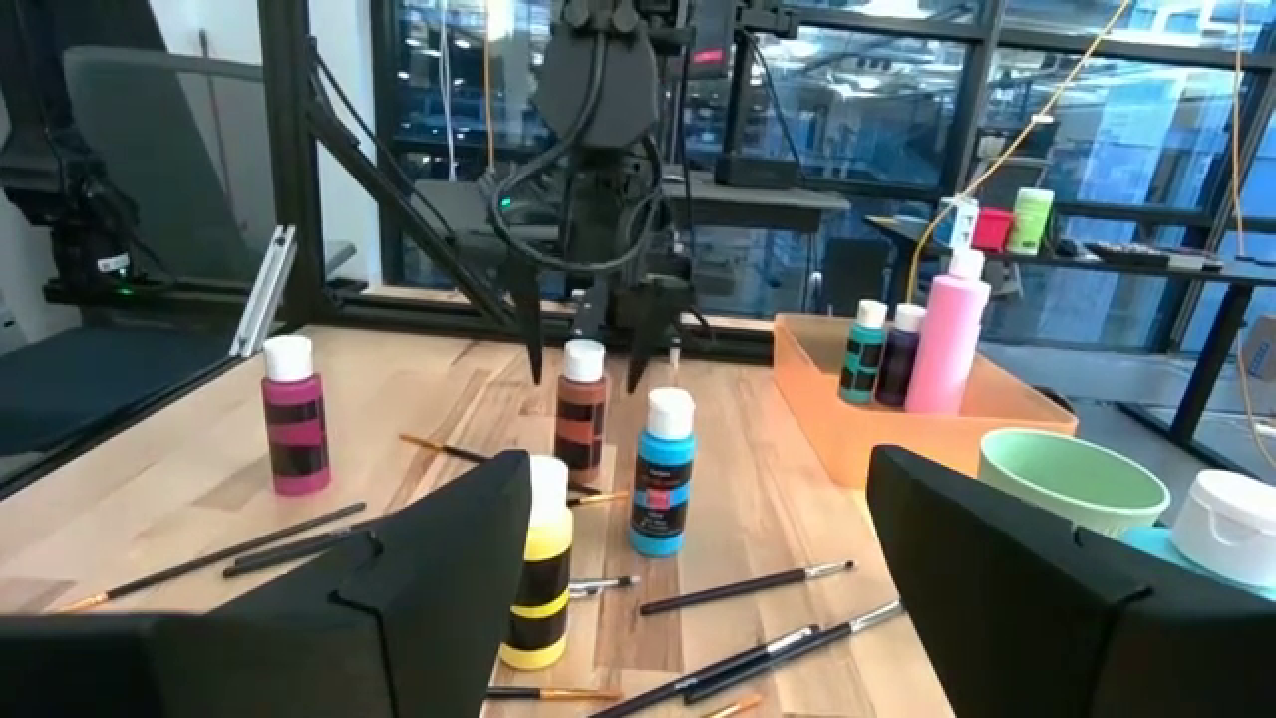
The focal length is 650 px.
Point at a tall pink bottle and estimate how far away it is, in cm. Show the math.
Location: (959, 290)
Edge pixels: (924, 327), (978, 340)
Apparent size = √((978 − 924)² + (340 − 327)²) = 56 px
Actual size ≈ 5.0 cm
Distance from the camera = focal length × actual size ÷ apparent size = 650 × 5.0 ÷ 56 = 58.0 cm
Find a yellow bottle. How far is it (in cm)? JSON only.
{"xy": [533, 645], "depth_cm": 29.7}
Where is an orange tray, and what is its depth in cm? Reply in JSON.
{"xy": [844, 427], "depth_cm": 47.2}
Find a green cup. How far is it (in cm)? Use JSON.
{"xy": [1047, 467], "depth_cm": 35.1}
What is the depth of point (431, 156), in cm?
328.5
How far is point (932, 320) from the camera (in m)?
0.594
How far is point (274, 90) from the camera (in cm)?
63.9
